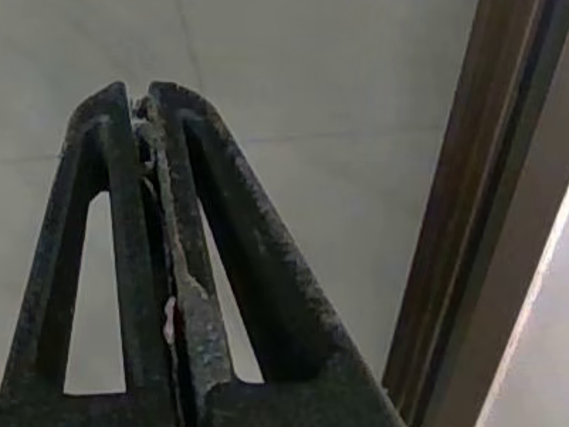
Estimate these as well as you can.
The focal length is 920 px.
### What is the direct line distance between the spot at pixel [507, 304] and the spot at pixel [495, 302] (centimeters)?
1.3 centimetres.

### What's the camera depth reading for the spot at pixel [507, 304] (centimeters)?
58.7 centimetres.

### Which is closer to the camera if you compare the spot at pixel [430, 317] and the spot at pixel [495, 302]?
The spot at pixel [495, 302].

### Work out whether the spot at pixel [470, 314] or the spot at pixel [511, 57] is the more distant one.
The spot at pixel [470, 314].

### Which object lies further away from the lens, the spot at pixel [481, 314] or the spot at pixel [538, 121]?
The spot at pixel [481, 314].

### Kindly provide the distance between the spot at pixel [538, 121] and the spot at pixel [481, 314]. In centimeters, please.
15.4 centimetres.

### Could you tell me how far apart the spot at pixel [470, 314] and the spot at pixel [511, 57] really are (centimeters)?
18.9 centimetres.

